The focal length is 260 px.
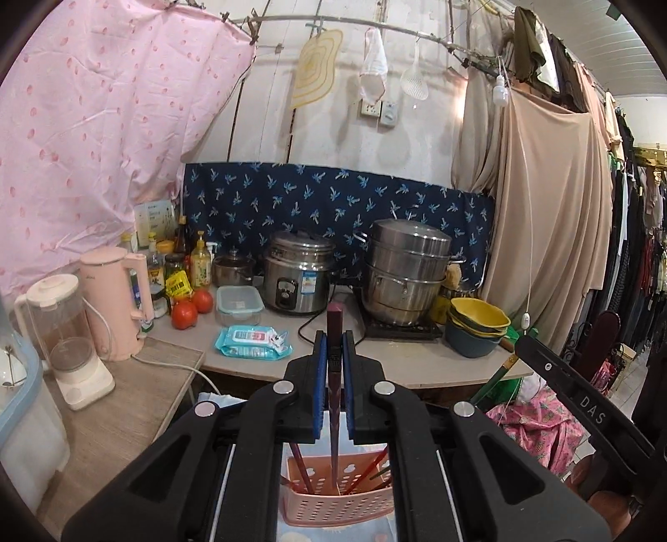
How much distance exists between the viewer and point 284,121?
1012 millimetres

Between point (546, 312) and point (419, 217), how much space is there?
2.917ft

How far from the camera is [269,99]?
0.97m

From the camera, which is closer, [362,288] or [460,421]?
[460,421]

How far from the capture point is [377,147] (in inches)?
42.54

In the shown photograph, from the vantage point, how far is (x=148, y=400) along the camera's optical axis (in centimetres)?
35.6

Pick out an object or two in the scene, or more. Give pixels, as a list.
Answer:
- pink utensil basket [338,507]

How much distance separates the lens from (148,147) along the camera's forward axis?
646 mm

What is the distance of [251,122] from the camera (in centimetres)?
99.9

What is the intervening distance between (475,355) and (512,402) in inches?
13.95

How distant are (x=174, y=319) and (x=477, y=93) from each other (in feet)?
5.16

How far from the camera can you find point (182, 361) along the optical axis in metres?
0.50

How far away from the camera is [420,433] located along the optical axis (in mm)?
57

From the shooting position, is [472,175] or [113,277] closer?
[113,277]

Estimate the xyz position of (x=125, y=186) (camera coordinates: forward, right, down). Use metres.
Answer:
(0.608, -0.696, -0.281)

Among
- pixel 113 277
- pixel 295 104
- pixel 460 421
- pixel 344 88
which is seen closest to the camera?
pixel 460 421

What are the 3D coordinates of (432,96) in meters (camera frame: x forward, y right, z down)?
(1.008, 0.494, -0.879)

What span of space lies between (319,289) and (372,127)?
784 mm
